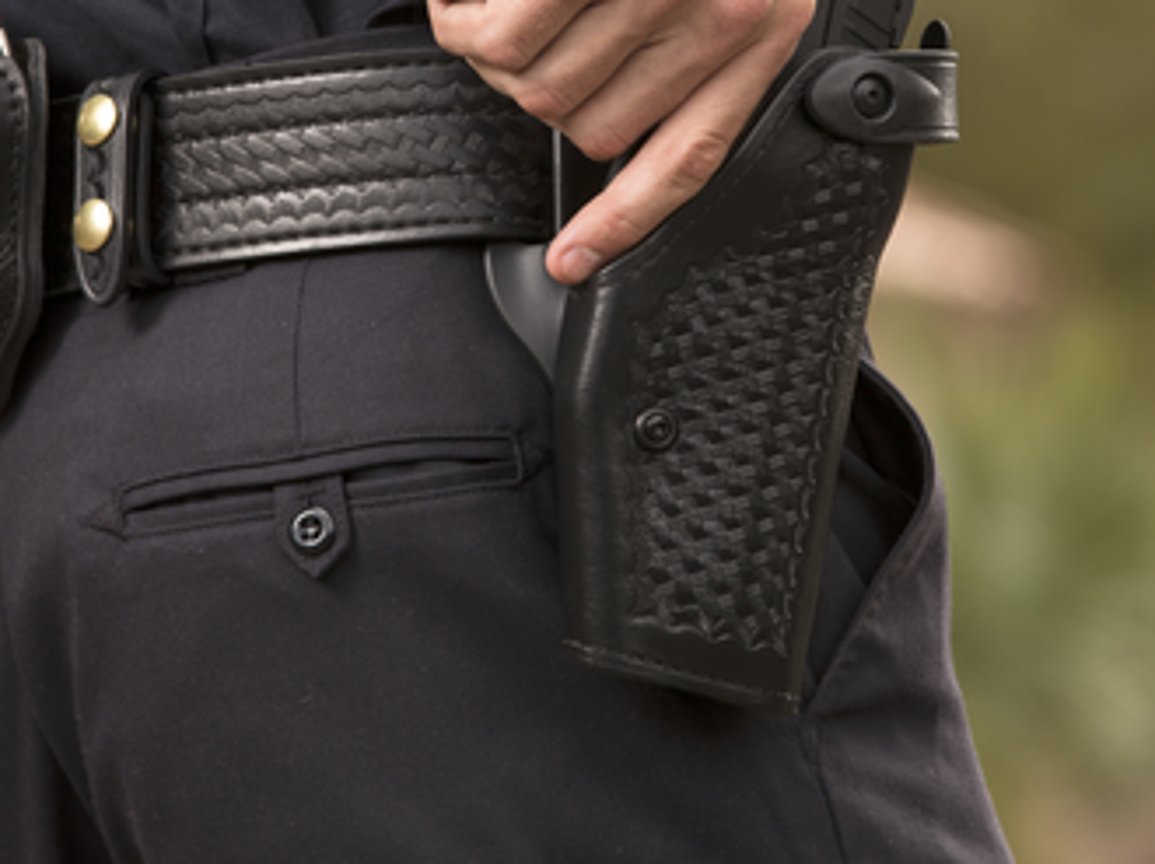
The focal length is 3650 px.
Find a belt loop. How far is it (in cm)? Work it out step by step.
Location: (113, 187)
Opposite edges: (110, 302), (117, 78)
Size in the image = √((117 - 110)² + (302 - 78)²) = 224 px
Actual size ≈ 6.6 cm
Depth = focal length × actual size / size in the image = 3650 × 6.6 / 224 = 107.5 cm
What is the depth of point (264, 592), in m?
1.034
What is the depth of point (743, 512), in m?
1.058
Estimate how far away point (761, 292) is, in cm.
106.2
